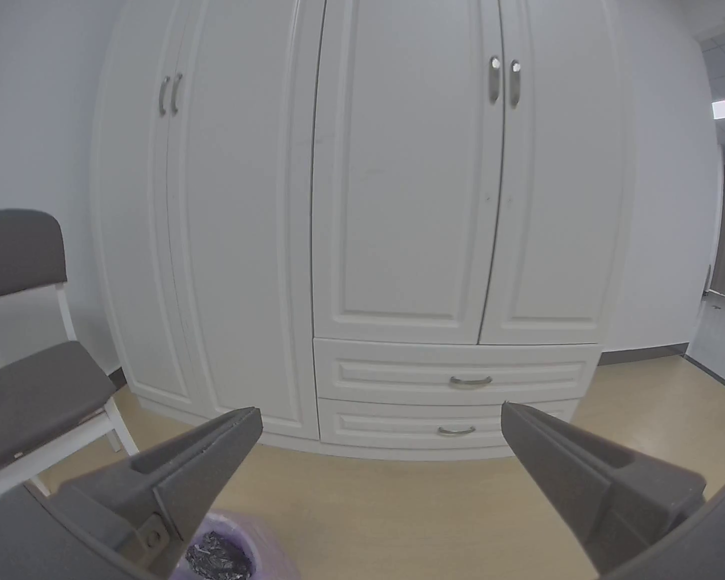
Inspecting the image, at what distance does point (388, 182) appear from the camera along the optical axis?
502mm

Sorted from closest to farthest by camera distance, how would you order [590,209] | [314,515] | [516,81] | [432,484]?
1. [516,81]
2. [590,209]
3. [314,515]
4. [432,484]

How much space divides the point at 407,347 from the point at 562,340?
1.357 ft

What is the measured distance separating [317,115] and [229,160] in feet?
0.734

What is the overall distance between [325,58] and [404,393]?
80.9 centimetres

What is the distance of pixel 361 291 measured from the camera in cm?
57.8

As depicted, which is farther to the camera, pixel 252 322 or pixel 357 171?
pixel 252 322

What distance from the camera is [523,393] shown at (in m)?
0.618

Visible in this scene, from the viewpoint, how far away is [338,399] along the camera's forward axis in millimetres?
672

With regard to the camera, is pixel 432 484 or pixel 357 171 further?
pixel 432 484

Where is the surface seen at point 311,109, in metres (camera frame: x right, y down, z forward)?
(-0.110, -0.373, 0.468)

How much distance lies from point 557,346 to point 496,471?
0.457 m

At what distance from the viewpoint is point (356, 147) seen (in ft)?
1.594

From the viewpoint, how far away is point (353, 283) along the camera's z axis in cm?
57.5

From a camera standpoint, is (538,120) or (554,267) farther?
(554,267)

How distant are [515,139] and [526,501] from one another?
961 millimetres

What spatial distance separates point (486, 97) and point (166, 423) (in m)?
1.402

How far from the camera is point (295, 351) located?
0.642 meters

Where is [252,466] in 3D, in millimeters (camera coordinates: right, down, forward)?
(-351, 556, 698)

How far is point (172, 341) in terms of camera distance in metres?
0.684

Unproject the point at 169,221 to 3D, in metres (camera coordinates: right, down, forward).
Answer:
(-0.503, -0.172, 0.571)

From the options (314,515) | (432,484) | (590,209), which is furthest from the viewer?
(432,484)

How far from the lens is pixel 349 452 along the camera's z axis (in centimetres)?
75.1
